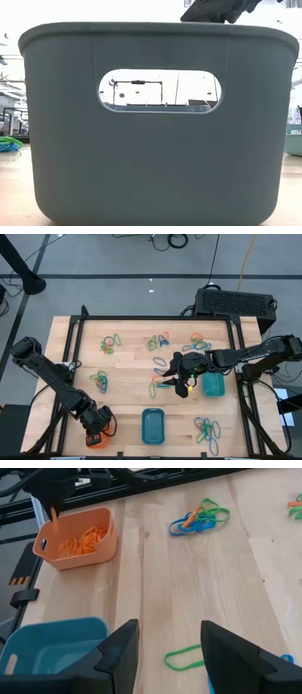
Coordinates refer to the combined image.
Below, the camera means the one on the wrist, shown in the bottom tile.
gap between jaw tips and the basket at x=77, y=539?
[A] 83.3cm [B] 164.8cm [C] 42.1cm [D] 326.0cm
[C]
